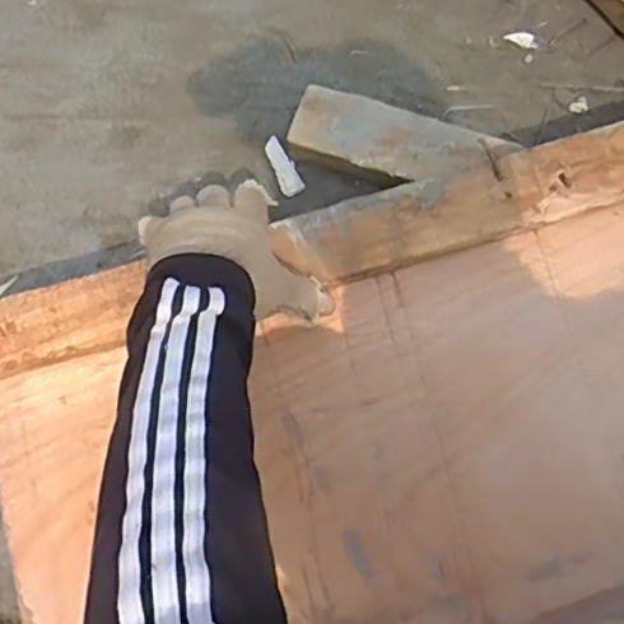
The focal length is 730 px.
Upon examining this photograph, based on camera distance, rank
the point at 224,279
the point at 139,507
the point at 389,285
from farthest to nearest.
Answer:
the point at 389,285 > the point at 224,279 > the point at 139,507

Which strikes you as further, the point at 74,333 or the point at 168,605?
the point at 74,333

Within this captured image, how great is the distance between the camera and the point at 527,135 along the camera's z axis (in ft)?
2.27

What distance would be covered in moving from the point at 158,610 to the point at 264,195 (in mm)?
353

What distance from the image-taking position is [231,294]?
432 mm

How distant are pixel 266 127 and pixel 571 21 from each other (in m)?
0.31

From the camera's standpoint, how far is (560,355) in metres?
0.61

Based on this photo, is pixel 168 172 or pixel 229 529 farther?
pixel 168 172

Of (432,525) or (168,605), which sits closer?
(168,605)

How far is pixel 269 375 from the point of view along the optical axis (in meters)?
0.59

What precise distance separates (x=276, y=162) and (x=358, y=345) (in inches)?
7.74

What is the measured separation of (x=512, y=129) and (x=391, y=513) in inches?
14.36

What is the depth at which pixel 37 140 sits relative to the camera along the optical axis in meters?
0.69

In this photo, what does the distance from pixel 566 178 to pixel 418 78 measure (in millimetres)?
198

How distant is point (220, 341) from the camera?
407 mm

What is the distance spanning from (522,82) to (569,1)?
0.10 m

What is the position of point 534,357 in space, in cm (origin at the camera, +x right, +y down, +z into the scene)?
(17.4, 3.3, 61.0)

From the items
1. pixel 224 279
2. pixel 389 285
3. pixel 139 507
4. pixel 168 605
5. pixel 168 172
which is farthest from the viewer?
pixel 168 172

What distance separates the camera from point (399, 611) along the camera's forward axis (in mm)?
574

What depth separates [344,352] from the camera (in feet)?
1.97

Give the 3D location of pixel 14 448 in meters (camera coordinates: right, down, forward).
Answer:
(-0.234, 0.106, 0.571)

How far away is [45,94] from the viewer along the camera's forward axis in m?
0.69

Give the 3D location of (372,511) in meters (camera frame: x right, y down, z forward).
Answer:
(0.044, 0.149, 0.586)
